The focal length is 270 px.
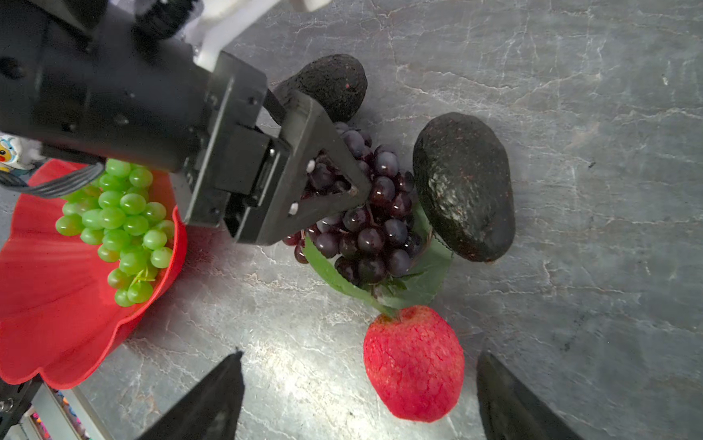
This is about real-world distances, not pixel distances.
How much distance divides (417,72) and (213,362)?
0.979 ft

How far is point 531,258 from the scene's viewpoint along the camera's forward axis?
0.178 m

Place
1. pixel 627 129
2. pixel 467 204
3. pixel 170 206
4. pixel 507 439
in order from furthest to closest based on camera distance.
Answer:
pixel 170 206, pixel 627 129, pixel 467 204, pixel 507 439

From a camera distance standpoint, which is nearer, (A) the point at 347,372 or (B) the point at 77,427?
(A) the point at 347,372

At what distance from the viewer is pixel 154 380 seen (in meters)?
0.248

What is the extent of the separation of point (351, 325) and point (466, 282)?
3.47 inches

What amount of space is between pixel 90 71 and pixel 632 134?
0.292m

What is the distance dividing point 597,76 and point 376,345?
0.787ft

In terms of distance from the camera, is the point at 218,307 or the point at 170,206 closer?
the point at 218,307

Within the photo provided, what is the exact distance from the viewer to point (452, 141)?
0.528 ft

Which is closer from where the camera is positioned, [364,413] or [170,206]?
[364,413]

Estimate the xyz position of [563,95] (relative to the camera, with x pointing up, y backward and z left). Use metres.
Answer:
(0.088, -0.198, -0.161)

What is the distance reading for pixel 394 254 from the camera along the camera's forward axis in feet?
0.582

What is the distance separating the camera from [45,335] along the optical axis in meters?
0.254

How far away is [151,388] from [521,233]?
33.0cm

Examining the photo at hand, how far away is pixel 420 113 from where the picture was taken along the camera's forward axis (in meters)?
0.233

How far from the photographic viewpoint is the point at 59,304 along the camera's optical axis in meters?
0.285

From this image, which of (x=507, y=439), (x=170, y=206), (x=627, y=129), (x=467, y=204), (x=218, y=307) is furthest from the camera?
(x=170, y=206)

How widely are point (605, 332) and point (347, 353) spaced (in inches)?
6.35

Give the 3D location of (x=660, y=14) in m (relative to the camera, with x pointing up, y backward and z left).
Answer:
(0.143, -0.191, -0.230)

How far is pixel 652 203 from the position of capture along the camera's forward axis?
6.46 inches

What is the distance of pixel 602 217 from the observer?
17.1 centimetres

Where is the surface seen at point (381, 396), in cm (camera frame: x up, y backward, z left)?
(-8.6, -14.2, -1.6)
